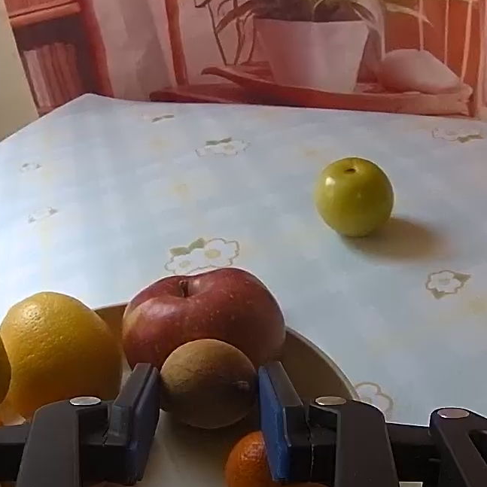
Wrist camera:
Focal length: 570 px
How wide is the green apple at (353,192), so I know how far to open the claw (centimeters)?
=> 4.6 cm.
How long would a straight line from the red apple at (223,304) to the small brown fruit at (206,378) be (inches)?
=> 2.7 in.
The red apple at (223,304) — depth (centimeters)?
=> 20.5 cm.
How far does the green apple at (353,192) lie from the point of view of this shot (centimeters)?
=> 31.4 cm.
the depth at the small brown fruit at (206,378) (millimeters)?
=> 138 mm.
